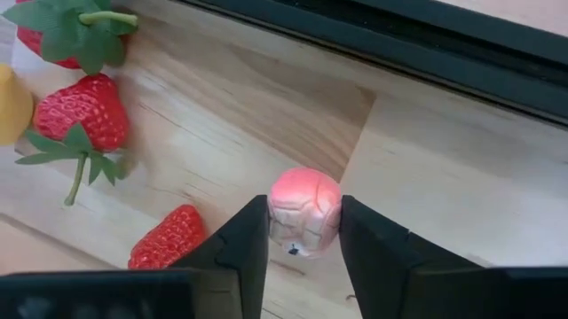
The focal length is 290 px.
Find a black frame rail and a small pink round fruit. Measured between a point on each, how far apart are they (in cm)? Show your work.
Black frame rail: at (399, 44), depth ≈ 9.3 cm
Small pink round fruit: at (303, 210), depth ≈ 9.2 cm
Difference across the image ≈ 6.2 cm
Depth difference = 9.3 - 9.2 = 0.1 cm
Distance = sqrt(difference across the image^2 + depth difference^2) = sqrt(6.2^2 + 0.1^2) = 6.2 cm
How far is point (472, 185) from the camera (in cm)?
10.6
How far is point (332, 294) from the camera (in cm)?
12.7
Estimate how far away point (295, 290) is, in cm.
13.1
